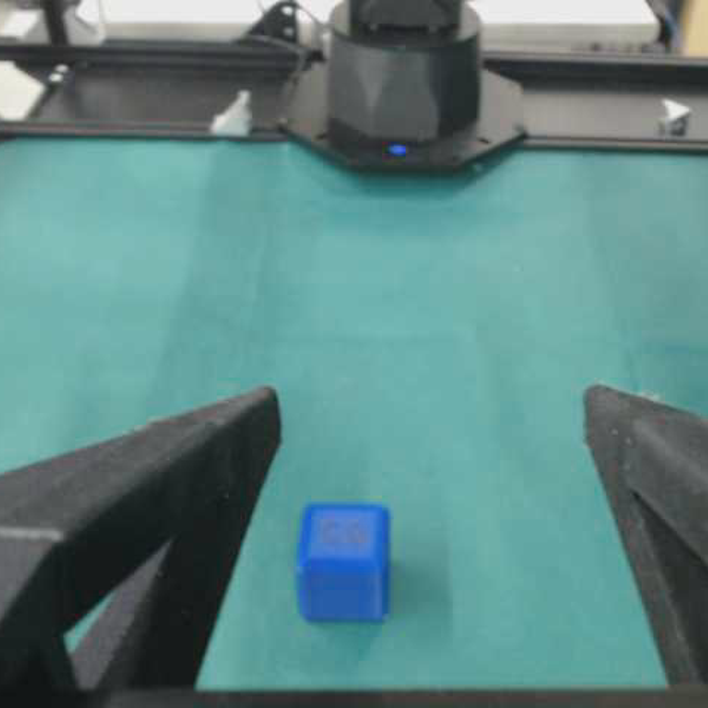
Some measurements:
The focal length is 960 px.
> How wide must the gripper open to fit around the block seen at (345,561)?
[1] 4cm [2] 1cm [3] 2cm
[1] 4cm
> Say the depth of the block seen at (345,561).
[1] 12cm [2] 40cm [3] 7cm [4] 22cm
[2] 40cm
